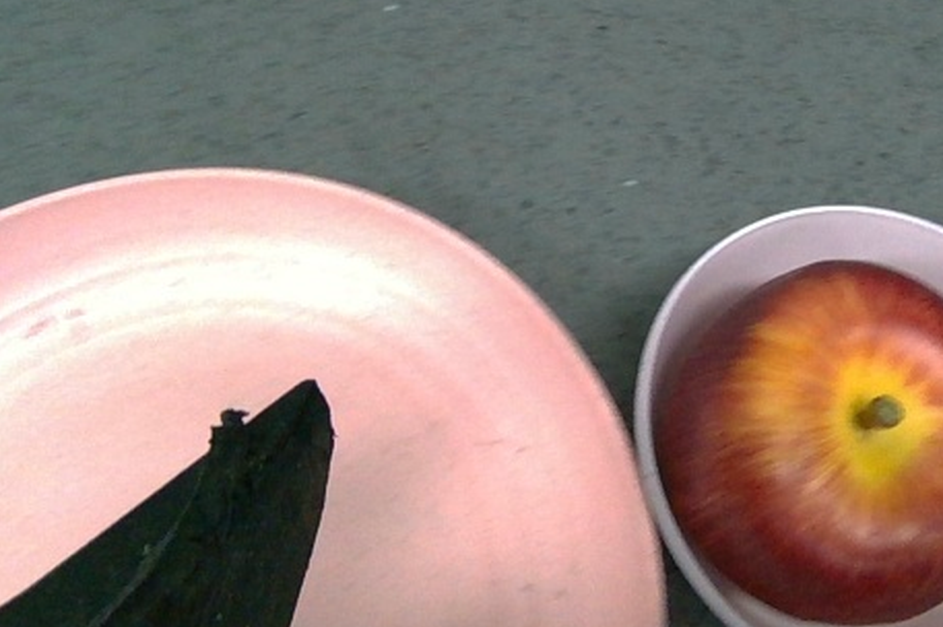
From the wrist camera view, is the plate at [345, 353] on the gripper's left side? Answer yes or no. Yes
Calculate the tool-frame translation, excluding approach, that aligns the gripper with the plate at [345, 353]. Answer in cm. Left 8 cm, down 7 cm
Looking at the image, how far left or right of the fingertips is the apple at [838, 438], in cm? Right 4 cm
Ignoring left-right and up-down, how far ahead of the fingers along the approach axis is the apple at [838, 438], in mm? Approx. 48 mm
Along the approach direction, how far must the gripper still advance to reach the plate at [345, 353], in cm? Approx. 10 cm
